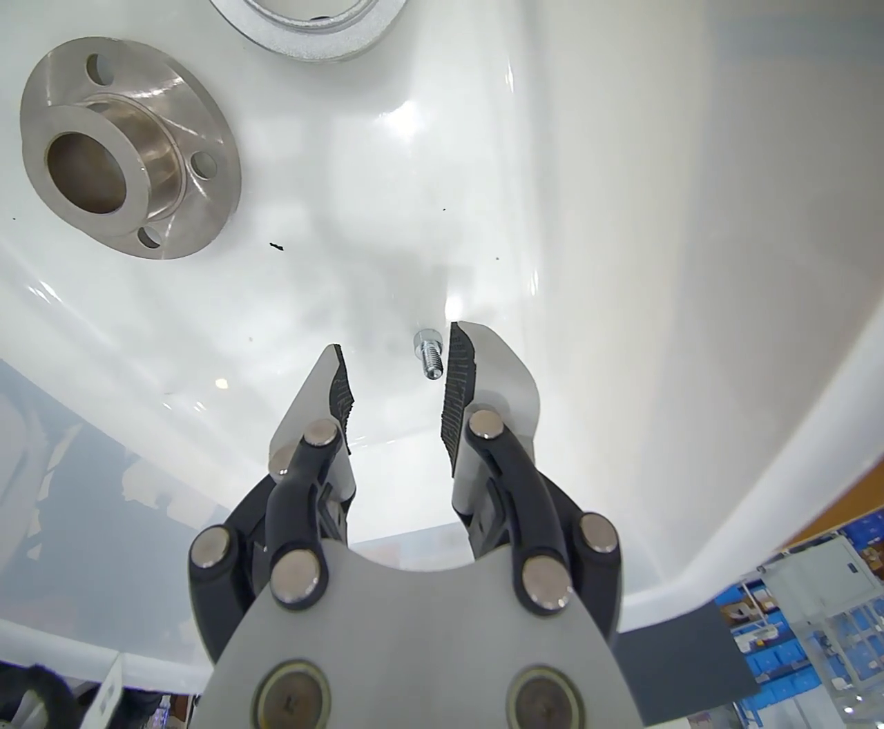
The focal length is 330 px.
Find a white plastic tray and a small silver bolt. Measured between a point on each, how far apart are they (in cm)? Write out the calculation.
White plastic tray: at (621, 275), depth ≈ 13.2 cm
Small silver bolt: at (427, 355), depth ≈ 13.8 cm
Offset in the image plane ≈ 8.7 cm
Depth offset = 13.8 − 13.2 = 0.6 cm
Straight-line distance = √(offset in the image plane² + depth offset²) = √(8.7² + 0.6²) = 8.7 cm
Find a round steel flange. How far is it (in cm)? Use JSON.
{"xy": [130, 143], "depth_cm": 7.0}
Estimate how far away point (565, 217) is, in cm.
11.3
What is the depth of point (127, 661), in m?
0.11
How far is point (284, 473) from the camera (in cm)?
7.8
